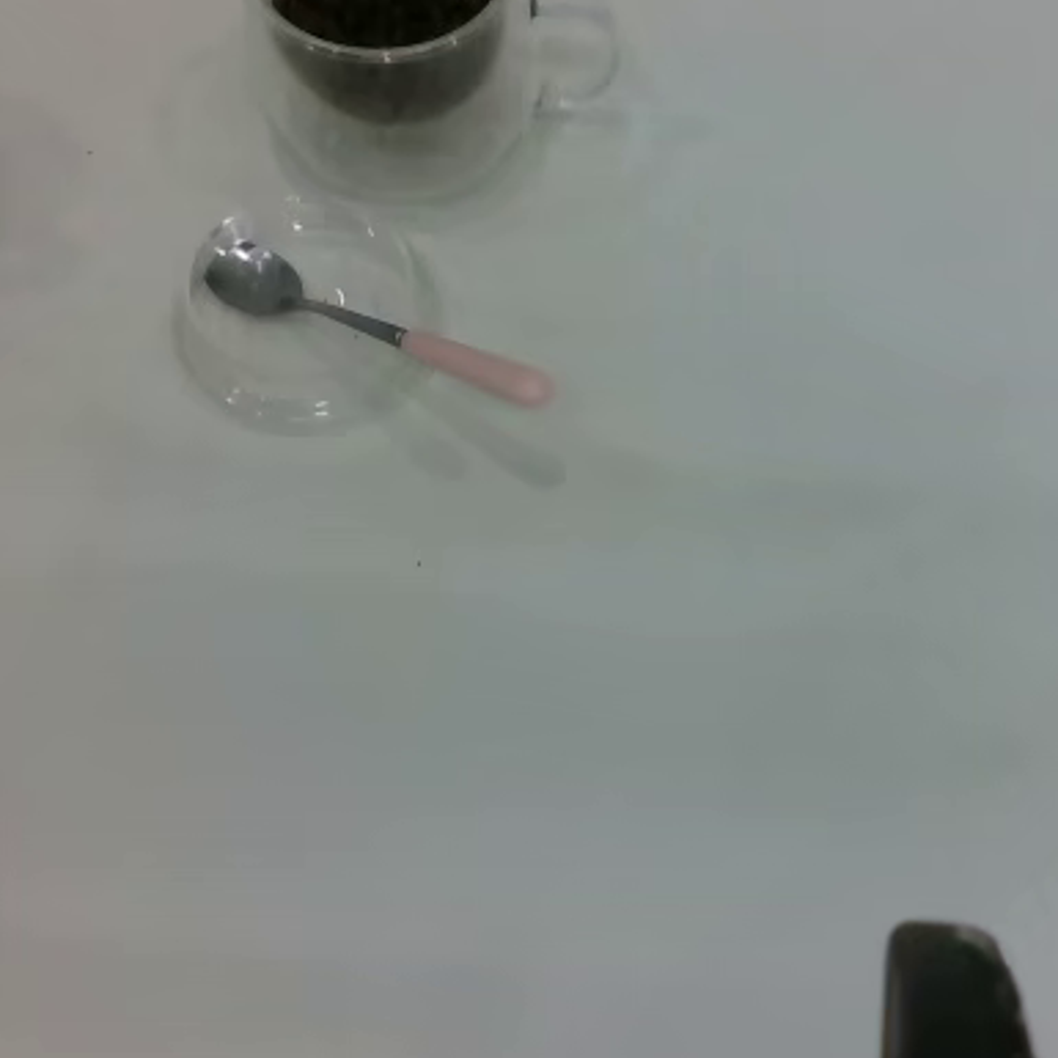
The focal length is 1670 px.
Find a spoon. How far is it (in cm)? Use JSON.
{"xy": [248, 278], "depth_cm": 56.9}
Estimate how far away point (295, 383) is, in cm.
55.2
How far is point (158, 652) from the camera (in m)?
0.50
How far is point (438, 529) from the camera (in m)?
0.53
